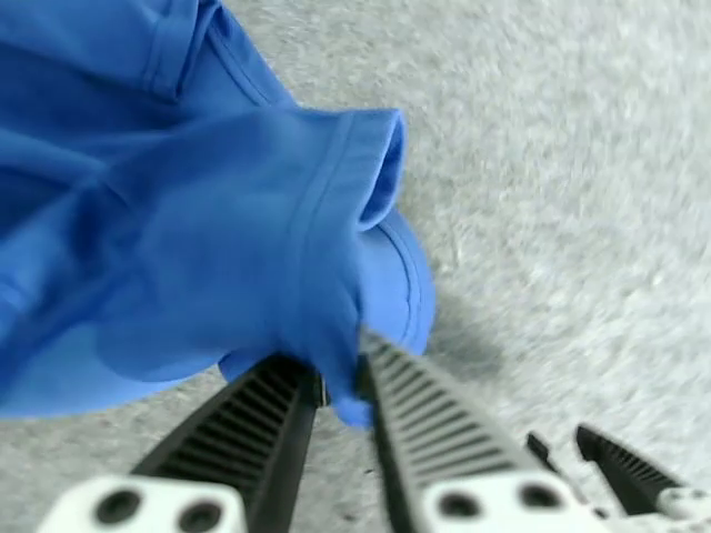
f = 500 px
Q: Out of the point at 426,438 and the point at 364,37, which one is the farther away? Answer in a sentence.
A: Of the pair the point at 426,438 and the point at 364,37, the one farther out is the point at 364,37.
Q: Out of the point at 180,434 and the point at 574,200, which one is the farther away? Answer in a sentence.
A: Of the pair the point at 180,434 and the point at 574,200, the one farther out is the point at 574,200.
Q: Out of the point at 421,108 and the point at 297,400, which one is the farther away? Answer in a sentence.
A: Of the pair the point at 421,108 and the point at 297,400, the one farther out is the point at 421,108.
